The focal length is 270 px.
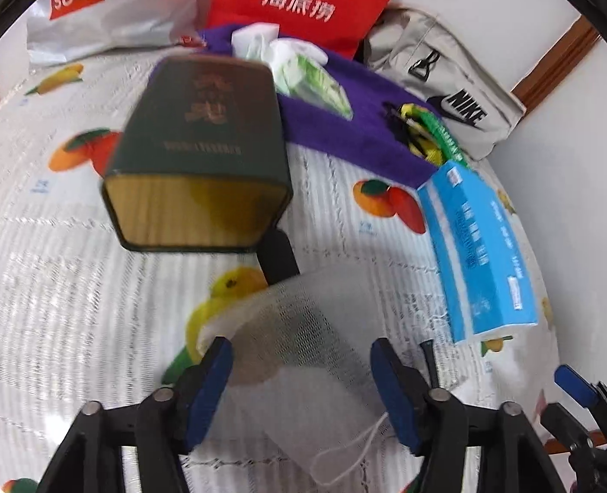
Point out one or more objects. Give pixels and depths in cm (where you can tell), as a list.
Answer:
- dark green tin box (202, 147): 9.5 cm
- fruit-print tablecloth (46, 277)
- white mesh pouch (306, 341)

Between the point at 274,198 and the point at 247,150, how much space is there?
24 mm

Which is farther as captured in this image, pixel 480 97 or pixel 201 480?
pixel 480 97

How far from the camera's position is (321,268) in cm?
16.6

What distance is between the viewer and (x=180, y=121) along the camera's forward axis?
0.10 meters

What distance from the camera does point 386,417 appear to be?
0.428 ft

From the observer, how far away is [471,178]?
210mm

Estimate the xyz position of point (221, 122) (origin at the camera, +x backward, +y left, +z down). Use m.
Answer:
(-0.105, 0.036, -0.055)

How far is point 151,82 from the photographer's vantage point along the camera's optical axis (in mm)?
108

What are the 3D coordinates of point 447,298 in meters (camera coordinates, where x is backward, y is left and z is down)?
(-0.198, -0.122, 0.041)

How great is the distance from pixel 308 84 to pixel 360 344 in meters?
0.21

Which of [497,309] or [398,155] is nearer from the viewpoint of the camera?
[497,309]

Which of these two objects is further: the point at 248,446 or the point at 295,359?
the point at 295,359

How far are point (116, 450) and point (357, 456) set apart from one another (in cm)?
12.4

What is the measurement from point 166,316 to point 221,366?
0.04 m

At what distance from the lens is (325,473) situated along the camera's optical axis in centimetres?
10.2

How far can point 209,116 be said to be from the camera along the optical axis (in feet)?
0.34

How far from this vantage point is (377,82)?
33.7 centimetres
